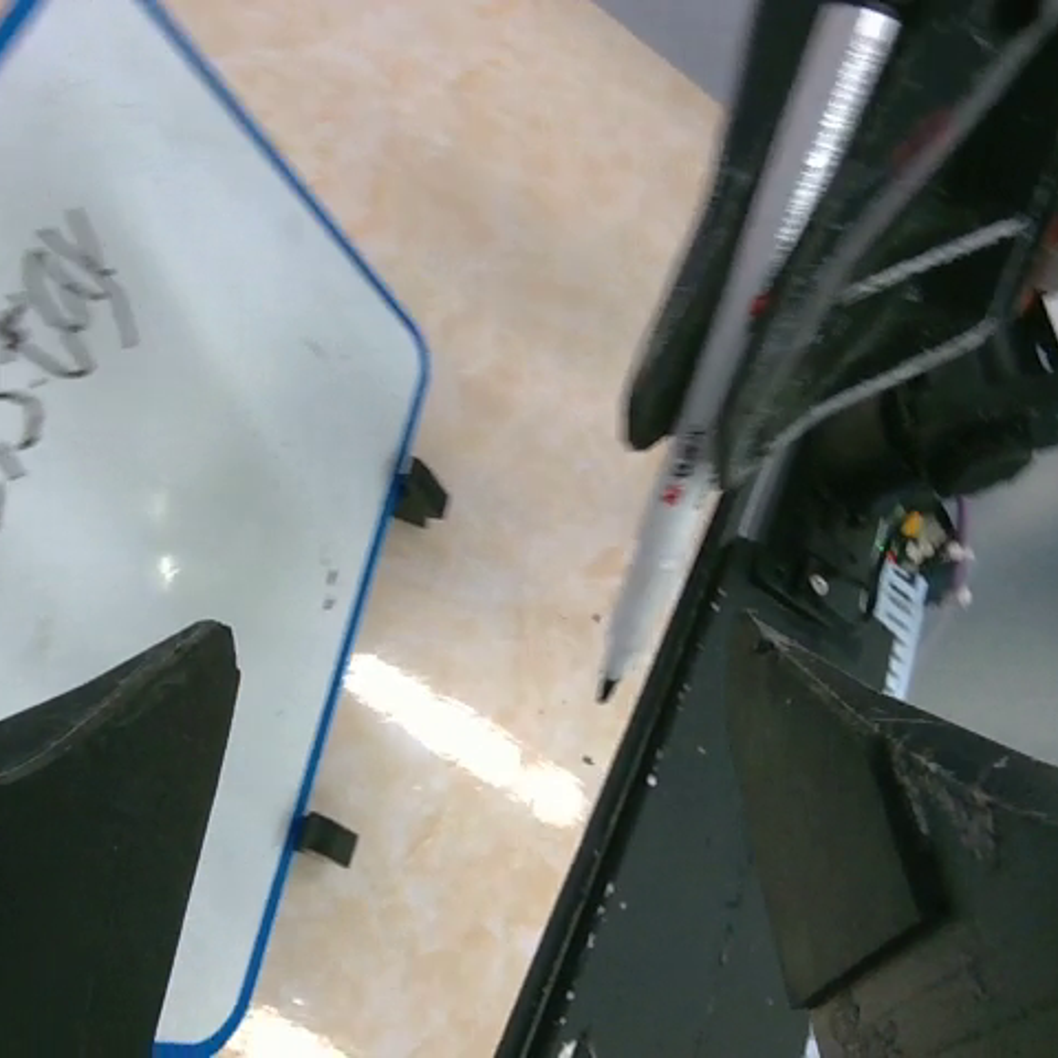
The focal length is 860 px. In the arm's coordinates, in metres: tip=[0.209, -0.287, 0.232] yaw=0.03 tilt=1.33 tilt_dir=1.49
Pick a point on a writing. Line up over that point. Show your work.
Writing: pixel (38, 329)
Going straight down, the gripper lands at: (280, 786)
Offset right in the image ≈ -0.094 m
Offset up in the image ≈ 0.102 m
Image right, in the arm's axes = (cos(yaw), sin(yaw)) = (cos(0.03), sin(0.03)) = (1.000, 0.030)
Image up, in the arm's axes = (-sin(yaw), cos(yaw)) = (-0.030, 1.000)
Move = offset right × image right + offset up × image up = -0.094 × (1.000, 0.030) + 0.102 × (-0.030, 1.000) = (-0.097, 0.099) m
Goal = tip + move = (0.209, -0.287) + (-0.097, 0.099) = (0.112, -0.188) m
Length of the move = √((-0.097)² + 0.099²) = 0.139 m
Lined up to begin with (within 0.02 m)? 0.139 ≥ 0.02, so no
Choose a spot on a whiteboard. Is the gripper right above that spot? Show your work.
Whiteboard: pixel (87, 397)
Going straight down, the gripper lands at: (280, 786)
Offset right in the image ≈ -0.079 m
Offset up in the image ≈ 0.091 m
Image right, in the arm's axes = (cos(yaw), sin(yaw)) = (cos(0.03), sin(0.03)) = (1.000, 0.030)
Image up, in the arm's axes = (-sin(yaw), cos(yaw)) = (-0.030, 1.000)
Move = offset right × image right + offset up × image up = -0.079 × (1.000, 0.030) + 0.091 × (-0.030, 1.000) = (-0.082, 0.089) m
Goal = tip + move = (0.209, -0.287) + (-0.082, 0.089) = (0.127, -0.198) m
Length of the move = √((-0.082)² + 0.089²) = 0.121 m
Lined up (within 0.02 m)? 0.121 ≥ 0.02, so no
